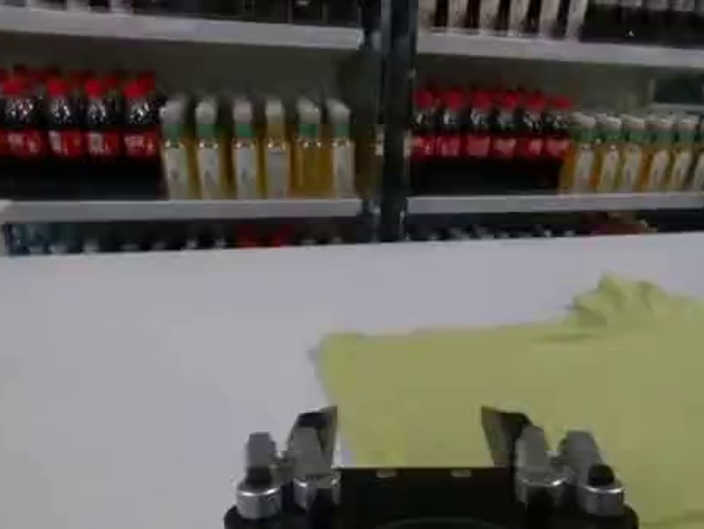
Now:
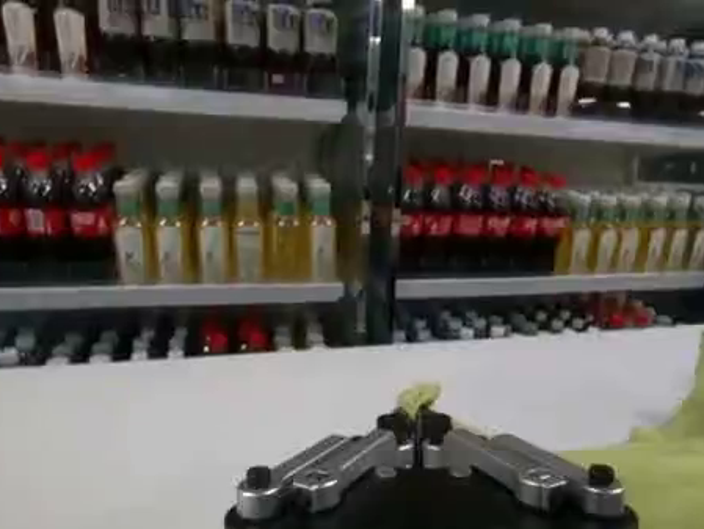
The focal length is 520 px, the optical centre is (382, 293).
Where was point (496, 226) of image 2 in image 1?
[502, 148]
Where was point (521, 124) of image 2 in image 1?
[529, 48]
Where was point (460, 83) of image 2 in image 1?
[471, 9]
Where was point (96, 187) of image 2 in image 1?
[144, 113]
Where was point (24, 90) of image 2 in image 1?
[79, 25]
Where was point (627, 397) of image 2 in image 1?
[574, 283]
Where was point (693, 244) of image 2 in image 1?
[696, 165]
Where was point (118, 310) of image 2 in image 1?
[167, 222]
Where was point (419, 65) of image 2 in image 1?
out of view
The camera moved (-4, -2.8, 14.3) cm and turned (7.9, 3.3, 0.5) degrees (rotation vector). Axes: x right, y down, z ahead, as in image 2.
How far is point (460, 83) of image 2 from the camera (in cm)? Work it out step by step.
In image 1: (471, 9)
Lens distortion: small
Corrected for the turn = (471, 9) rotated by (-7.9, -3.3, -0.5) degrees = (434, 97)
Parallax in x = 434 − 460 = -26 px
Pixels from centre = 434 − 382 = 52 px
Depth = (focal length × move right − pixels from centre × move ahead) ÷ parallax = (520 × (-4) − 52 × 14.3) ÷ (-26) = (-2080 − 743.6) ÷ (-26) = -2823.6 ÷ (-26) = 108.6 cm
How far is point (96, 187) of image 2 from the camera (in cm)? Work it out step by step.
In image 1: (144, 113)
Lens distortion: small
Corrected for the turn = (144, 113) rotated by (-7.9, -3.3, -0.5) degrees = (115, 188)
Parallax in x = 115 − 96 = 19 px
Pixels from centre = 115 − 382 = -267 px
Depth = (focal length × move right − pixels from centre × move ahead) ÷ parallax = (520 × (-4) − (-267) × 14.3) ÷ 19 = (-2080 − (-3818.1)) ÷ 19 = 1738.1 ÷ 19 = 91.5 cm
